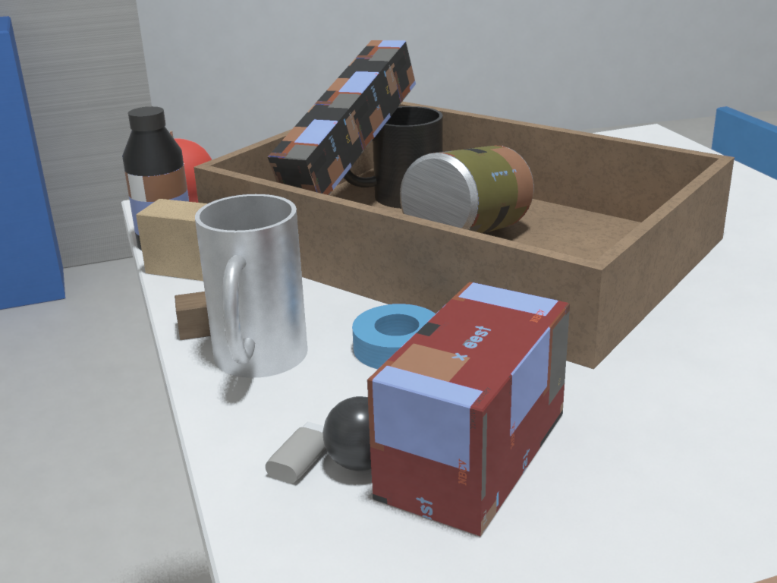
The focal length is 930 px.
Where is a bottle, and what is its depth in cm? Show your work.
Position in the image: (152, 162)
Endpoints: (126, 181), (184, 171)
Apparent span = √((184 − 126)² + (181 − 171)²) = 59 px
Real span ≈ 5.0 cm
Depth = focal length × real span / apparent span = 930 × 5.0 / 59 = 78.8 cm
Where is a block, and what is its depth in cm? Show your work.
Position in the image: (192, 316)
Endpoints: (189, 293), (195, 338)
Apparent span = √((195 − 189)² + (338 − 293)²) = 45 px
Real span ≈ 3.4 cm
Depth = focal length × real span / apparent span = 930 × 3.4 / 45 = 70.3 cm
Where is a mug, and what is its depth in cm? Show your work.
Position in the image: (258, 282)
Endpoints: (244, 195), (259, 377)
Apparent span = √((259 − 244)² + (377 − 195)²) = 183 px
Real span ≈ 12.6 cm
Depth = focal length × real span / apparent span = 930 × 12.6 / 183 = 64.0 cm
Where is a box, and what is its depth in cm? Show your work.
Position in the image: (344, 118)
Endpoints: (323, 95), (372, 139)
Apparent span = √((372 − 323)² + (139 − 95)²) = 66 px
Real span ≈ 5.9 cm
Depth = focal length × real span / apparent span = 930 × 5.9 / 66 = 83.1 cm
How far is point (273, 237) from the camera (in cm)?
59.9
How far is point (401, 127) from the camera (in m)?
0.860
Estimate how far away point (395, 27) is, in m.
3.024
